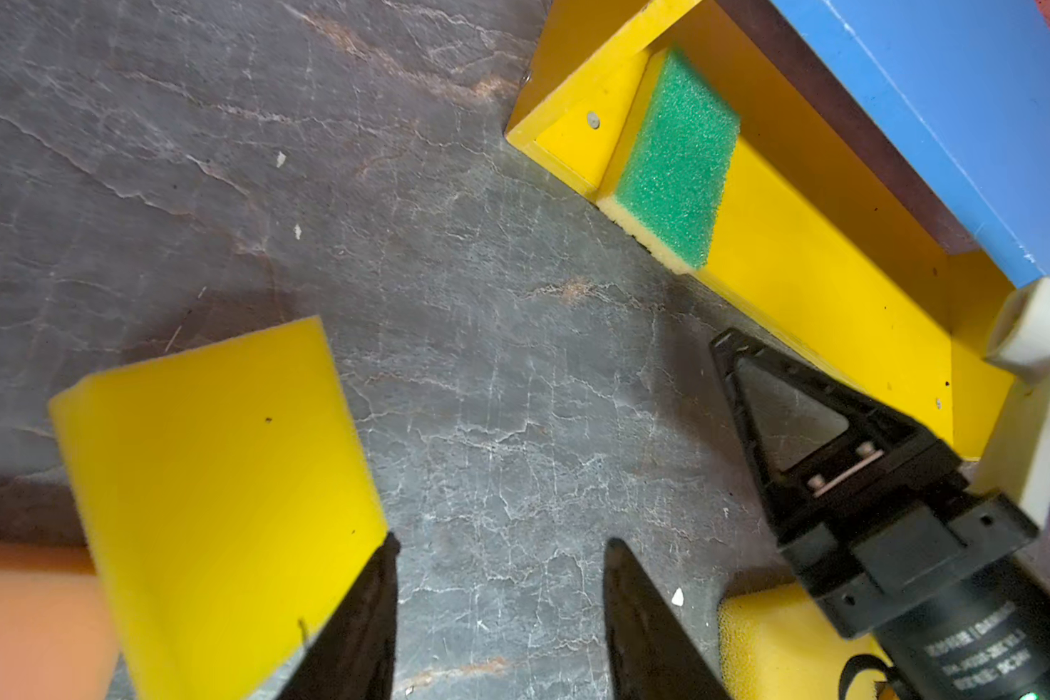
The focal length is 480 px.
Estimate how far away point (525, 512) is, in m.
0.229
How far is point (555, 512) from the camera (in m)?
0.237
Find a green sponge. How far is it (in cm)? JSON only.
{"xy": [659, 194], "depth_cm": 26.7}
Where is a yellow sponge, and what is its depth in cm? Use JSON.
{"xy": [213, 455], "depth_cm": 13.4}
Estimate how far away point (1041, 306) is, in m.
0.178
